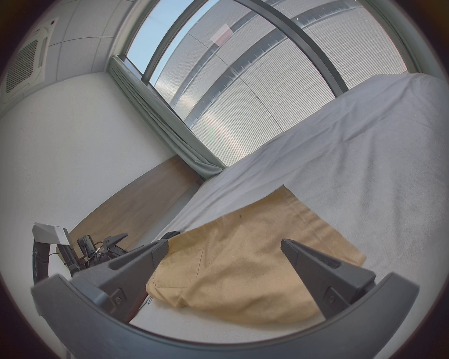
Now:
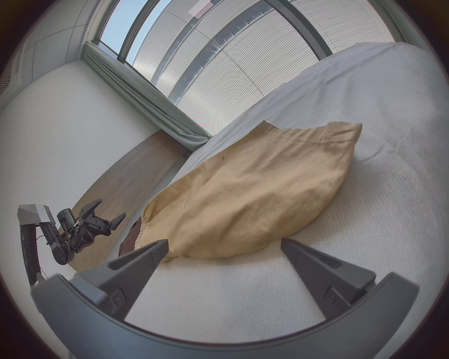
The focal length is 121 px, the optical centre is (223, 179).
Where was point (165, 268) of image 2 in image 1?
[179, 311]
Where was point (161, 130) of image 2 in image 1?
[177, 155]
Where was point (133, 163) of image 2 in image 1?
[147, 185]
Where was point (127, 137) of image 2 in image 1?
[144, 158]
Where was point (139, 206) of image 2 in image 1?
[148, 229]
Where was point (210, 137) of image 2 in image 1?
[224, 168]
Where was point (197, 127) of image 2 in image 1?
[212, 156]
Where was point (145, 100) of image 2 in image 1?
[164, 125]
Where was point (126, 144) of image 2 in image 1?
[142, 165]
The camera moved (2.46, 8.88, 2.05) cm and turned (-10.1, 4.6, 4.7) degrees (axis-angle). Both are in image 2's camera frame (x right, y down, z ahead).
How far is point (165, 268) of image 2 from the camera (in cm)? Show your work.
Match in image 1: (179, 311)
Lens distortion: too large to triangulate
Depth by eye ≈ 17.4 cm
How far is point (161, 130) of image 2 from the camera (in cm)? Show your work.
Match in image 1: (177, 155)
Lens distortion: too large to triangulate
Depth by eye ≈ 120.6 cm
